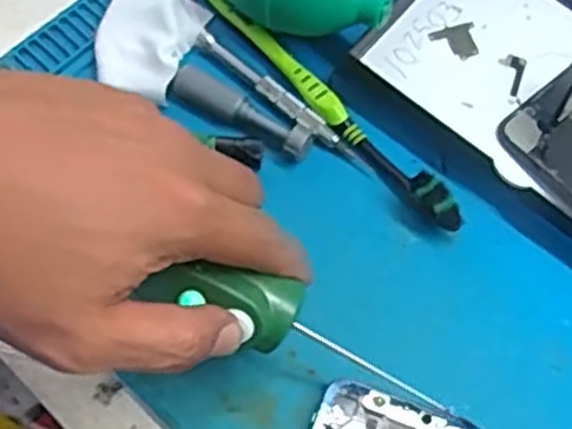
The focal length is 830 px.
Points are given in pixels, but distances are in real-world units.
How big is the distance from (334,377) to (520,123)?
15.4 centimetres

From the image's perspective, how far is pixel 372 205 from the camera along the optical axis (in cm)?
39.7

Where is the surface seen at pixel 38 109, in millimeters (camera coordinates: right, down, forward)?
(-80, -34, 270)

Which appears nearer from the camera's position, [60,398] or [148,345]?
[148,345]

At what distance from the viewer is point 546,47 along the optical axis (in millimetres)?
422

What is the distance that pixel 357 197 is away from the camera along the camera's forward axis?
398 millimetres

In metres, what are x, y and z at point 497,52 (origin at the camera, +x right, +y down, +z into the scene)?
(0.107, -0.082, 0.422)

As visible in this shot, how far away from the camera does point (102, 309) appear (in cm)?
26.3

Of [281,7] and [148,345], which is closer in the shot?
[148,345]

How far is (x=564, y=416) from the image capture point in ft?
1.167

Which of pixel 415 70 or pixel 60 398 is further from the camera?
pixel 415 70

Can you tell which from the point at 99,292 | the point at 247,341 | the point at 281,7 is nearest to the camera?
the point at 99,292

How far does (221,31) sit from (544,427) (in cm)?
24.9

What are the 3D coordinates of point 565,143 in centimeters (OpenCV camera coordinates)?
(13.3, -3.4, 39.3)

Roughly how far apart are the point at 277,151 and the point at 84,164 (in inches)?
6.12

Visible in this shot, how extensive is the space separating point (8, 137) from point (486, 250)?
0.734 ft

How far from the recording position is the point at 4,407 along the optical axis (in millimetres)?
424

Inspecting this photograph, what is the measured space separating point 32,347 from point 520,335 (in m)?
0.216

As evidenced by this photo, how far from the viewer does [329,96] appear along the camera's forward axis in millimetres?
407

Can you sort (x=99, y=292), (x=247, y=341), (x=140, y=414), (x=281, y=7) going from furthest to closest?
(x=281, y=7) → (x=140, y=414) → (x=247, y=341) → (x=99, y=292)

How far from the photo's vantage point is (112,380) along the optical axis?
1.186ft

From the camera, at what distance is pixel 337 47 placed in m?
0.421
